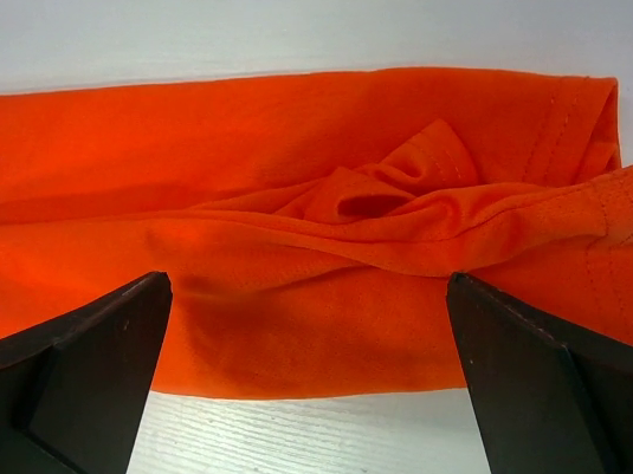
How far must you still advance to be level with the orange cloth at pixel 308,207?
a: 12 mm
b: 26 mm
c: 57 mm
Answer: b
